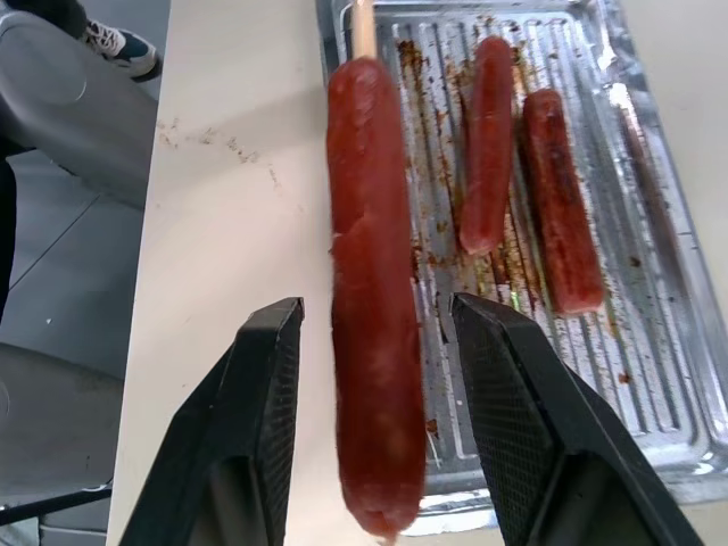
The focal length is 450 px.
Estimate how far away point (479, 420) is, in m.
0.09
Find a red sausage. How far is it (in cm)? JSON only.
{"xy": [489, 120], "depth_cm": 18.7}
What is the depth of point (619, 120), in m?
0.20
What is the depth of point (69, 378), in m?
0.31
